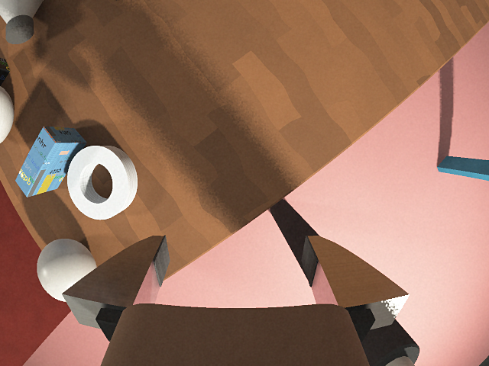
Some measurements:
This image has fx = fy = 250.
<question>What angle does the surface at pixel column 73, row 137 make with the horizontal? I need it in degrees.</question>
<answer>90</answer>
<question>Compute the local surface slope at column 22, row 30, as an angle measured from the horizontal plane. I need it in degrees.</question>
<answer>90</answer>
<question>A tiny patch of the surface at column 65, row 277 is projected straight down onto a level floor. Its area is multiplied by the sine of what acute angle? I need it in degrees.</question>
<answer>52</answer>
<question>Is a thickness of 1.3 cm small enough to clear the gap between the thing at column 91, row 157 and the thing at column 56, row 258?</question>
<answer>Yes</answer>
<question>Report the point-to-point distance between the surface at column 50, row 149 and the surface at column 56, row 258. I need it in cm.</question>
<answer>8.4</answer>
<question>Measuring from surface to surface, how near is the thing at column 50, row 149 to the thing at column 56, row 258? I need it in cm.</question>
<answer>4.2</answer>
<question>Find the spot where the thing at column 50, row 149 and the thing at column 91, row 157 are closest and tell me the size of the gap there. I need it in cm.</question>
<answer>0.7</answer>
